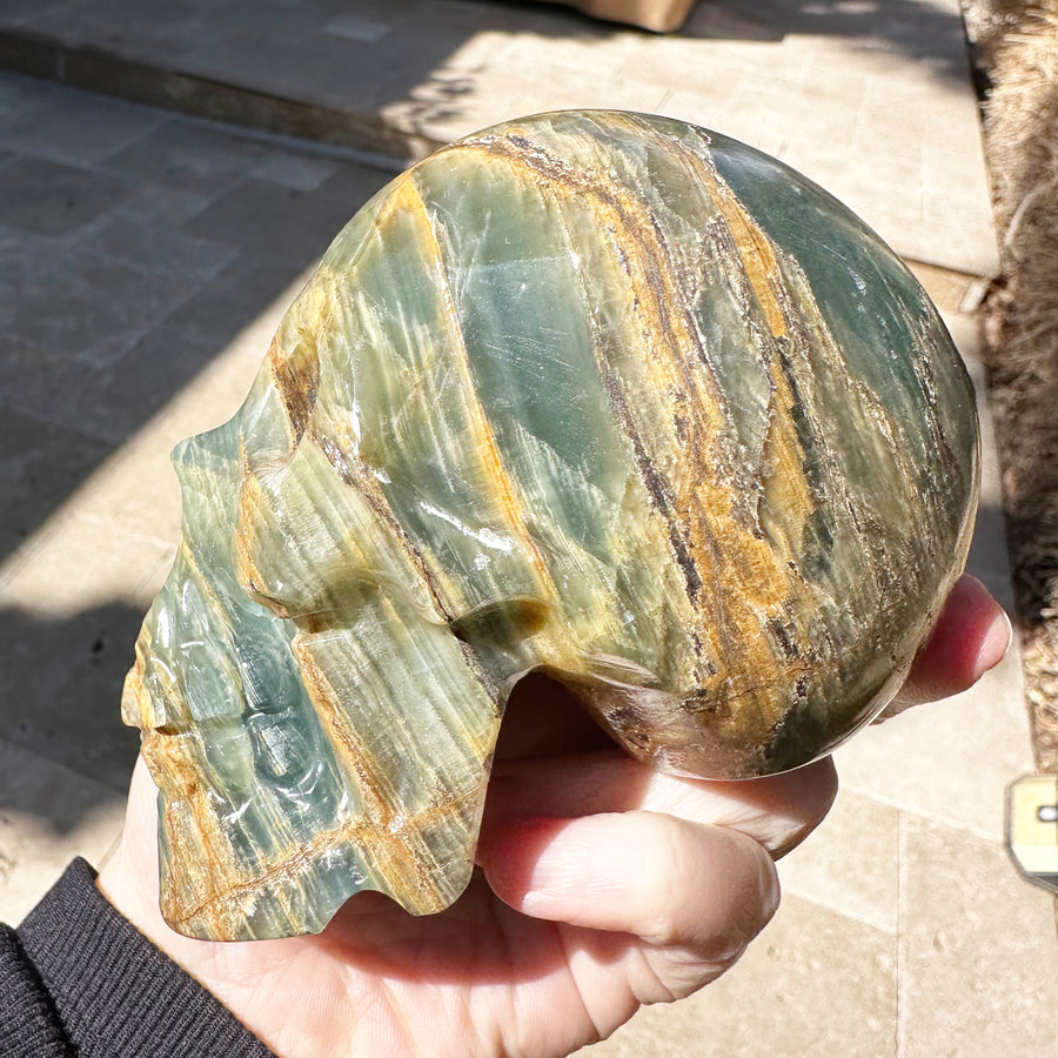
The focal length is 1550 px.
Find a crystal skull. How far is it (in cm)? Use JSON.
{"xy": [546, 511], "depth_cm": 19.2}
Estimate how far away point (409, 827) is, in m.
0.203
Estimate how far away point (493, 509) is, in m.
0.194
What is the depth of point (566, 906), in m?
0.212
